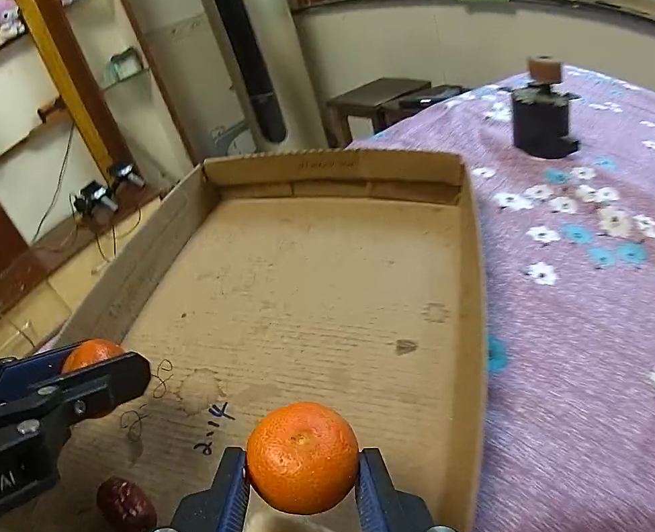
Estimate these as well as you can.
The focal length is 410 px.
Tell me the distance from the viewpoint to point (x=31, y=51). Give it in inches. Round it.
53
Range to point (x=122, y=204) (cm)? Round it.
161
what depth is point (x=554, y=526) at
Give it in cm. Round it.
12
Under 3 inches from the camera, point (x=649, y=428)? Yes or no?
no
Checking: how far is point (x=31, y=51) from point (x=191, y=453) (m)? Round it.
2.04
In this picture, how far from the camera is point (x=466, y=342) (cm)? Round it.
18
